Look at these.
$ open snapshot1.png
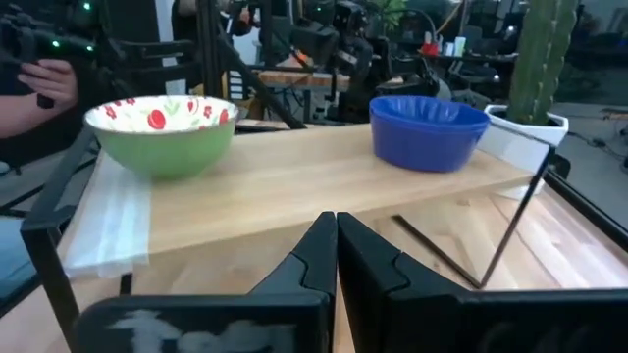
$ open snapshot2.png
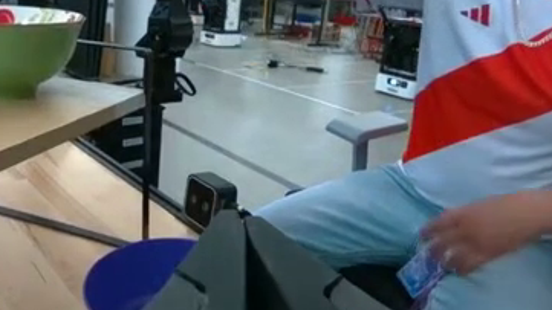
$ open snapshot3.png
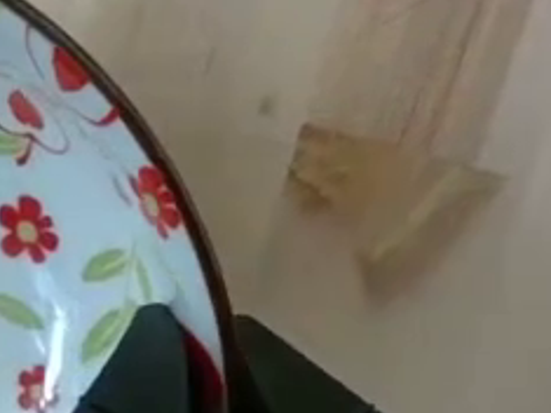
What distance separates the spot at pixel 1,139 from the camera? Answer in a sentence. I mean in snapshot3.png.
I'd estimate 11.7cm.
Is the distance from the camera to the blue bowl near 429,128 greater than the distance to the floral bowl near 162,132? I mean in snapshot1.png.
Yes
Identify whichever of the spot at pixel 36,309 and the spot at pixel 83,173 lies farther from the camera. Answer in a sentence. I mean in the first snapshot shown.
I'd go with the spot at pixel 36,309.
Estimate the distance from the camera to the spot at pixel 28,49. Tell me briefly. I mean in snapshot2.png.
Estimated at 31.8cm.
